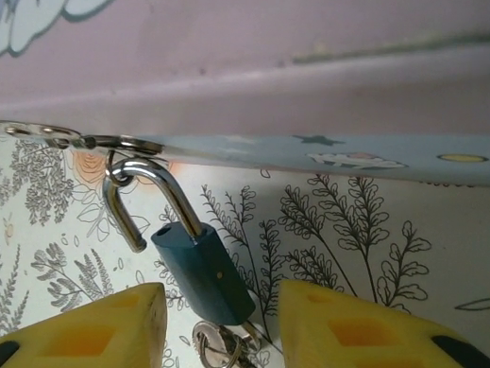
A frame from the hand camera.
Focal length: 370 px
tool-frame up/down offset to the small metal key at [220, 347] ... 26 mm down
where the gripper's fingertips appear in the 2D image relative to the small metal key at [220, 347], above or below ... above
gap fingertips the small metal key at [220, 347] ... 27 mm
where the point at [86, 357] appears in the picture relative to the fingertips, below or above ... below
